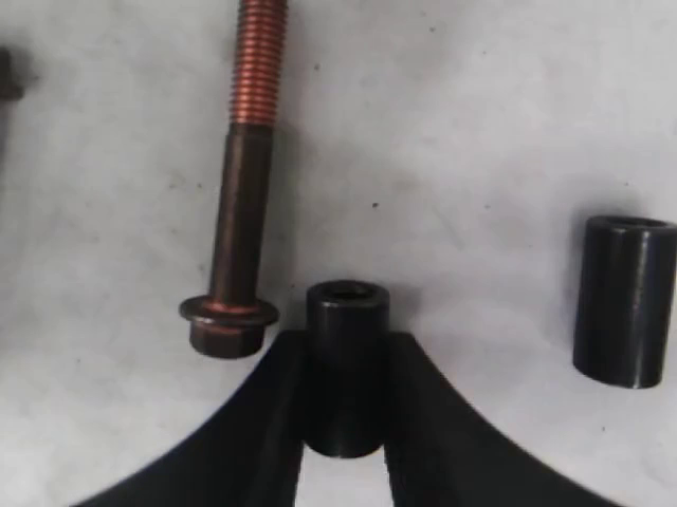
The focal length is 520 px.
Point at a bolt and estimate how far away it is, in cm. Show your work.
Position in the image: (229, 319)
Edges: (227, 358), (238, 20)
Apparent size = √((238 − 227)² + (358 − 20)²) = 338 px
Physical size ≈ 6.6 cm
Distance = focal length × physical size ÷ apparent size = 520 × 6.6 ÷ 338 = 10.2 cm
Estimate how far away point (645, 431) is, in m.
0.13
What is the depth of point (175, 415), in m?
0.12
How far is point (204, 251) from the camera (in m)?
0.12
